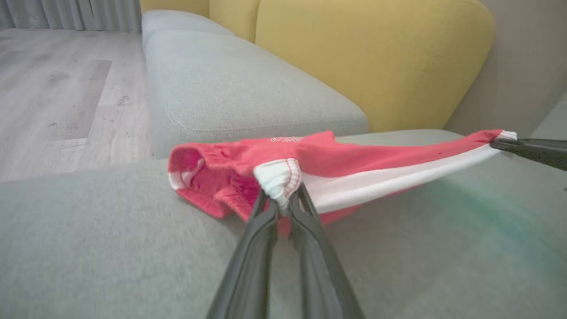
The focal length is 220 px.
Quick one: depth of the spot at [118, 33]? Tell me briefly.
The depth is 241.4 cm.
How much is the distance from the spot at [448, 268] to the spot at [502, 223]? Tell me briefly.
Roughly 14.0 cm in a straight line.
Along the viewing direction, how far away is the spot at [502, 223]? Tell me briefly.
Roughly 25.6 cm from the viewpoint.
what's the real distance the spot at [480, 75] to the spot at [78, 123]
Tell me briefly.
It's about 155.8 cm.
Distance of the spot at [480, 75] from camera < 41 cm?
No
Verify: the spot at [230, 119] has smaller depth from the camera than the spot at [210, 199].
No
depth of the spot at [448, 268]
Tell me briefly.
19.0 cm or so.
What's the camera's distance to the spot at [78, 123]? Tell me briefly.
91.0 cm, roughly.
